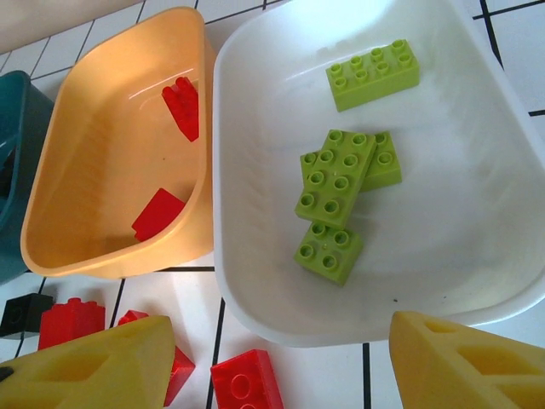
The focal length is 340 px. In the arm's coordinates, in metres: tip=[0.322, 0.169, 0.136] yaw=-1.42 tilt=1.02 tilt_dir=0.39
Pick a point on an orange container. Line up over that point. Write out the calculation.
Orange container: at (116, 146)
Going straight down, the gripper lands at: (356, 364)
Error right in the image ≈ -0.220 m
Error up in the image ≈ 0.215 m
Image right, in the arm's axes = (cos(yaw), sin(yaw)) = (cos(-1.42), sin(-1.42)) = (0.150, -0.989)
Image up, in the arm's axes = (-sin(yaw), cos(yaw)) = (0.989, 0.150)
Move = error right × image right + error up × image up = -0.220 × (0.150, -0.989) + 0.215 × (0.989, 0.150) = (0.180, 0.250) m
Target = tip + move = (0.322, 0.169) + (0.180, 0.250) = (0.502, 0.419) m
Distance to move = √(0.180² + 0.250²) = 0.308 m
Already lined up (within 0.02 m)? 0.308 ≥ 0.02, so no
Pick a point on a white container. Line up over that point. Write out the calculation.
White container: at (453, 236)
Going straight down, the gripper lands at: (356, 364)
Error right in the image ≈ 0.068 m
Error up in the image ≈ 0.068 m
Image right, in the arm's axes = (cos(yaw), sin(yaw)) = (cos(-1.42), sin(-1.42)) = (0.150, -0.989)
Image up, in the arm's axes = (-sin(yaw), cos(yaw)) = (0.989, 0.150)
Move = error right × image right + error up × image up = 0.068 × (0.150, -0.989) + 0.068 × (0.989, 0.150) = (0.077, -0.057) m
Target = tip + move = (0.322, 0.169) + (0.077, -0.057) = (0.399, 0.112) m
Distance to move = √(0.077² + (-0.057)²) = 0.096 m
Already lined up (within 0.02 m)? 0.096 ≥ 0.02, so no
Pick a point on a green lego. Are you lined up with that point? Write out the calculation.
Green lego: at (381, 72)
Going straight down, the gripper lands at: (356, 364)
Error right in the image ≈ 0.048 m
Error up in the image ≈ 0.190 m
Image right, in the arm's axes = (cos(yaw), sin(yaw)) = (cos(-1.42), sin(-1.42)) = (0.150, -0.989)
Image up, in the arm's axes = (-sin(yaw), cos(yaw)) = (0.989, 0.150)
Move = error right × image right + error up × image up = 0.048 × (0.150, -0.989) + 0.190 × (0.989, 0.150) = (0.195, -0.019) m
Target = tip + move = (0.322, 0.169) + (0.195, -0.019) = (0.517, 0.150) m
Distance to move = √(0.195² + (-0.019)²) = 0.196 m
Lined up (within 0.02 m)? 0.196 ≥ 0.02, so no
